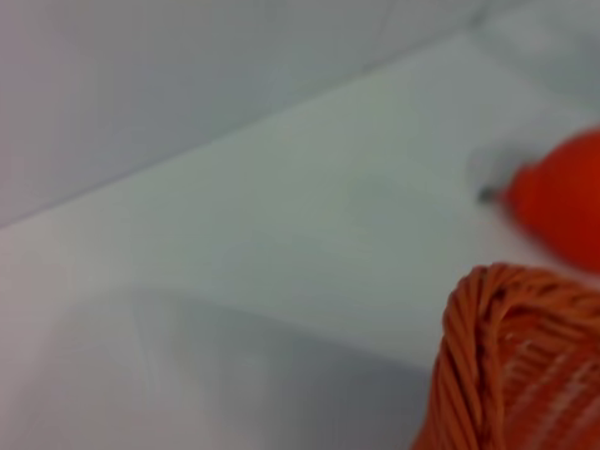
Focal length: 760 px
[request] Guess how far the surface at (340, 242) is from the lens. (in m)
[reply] 0.414 m
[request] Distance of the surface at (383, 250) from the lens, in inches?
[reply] 16.5 in
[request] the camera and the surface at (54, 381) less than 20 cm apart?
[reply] No
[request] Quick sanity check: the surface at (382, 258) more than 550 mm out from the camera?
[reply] No
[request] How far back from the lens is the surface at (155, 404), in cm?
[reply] 33.2 cm
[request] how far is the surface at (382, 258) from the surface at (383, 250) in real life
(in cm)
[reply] 0.6 cm
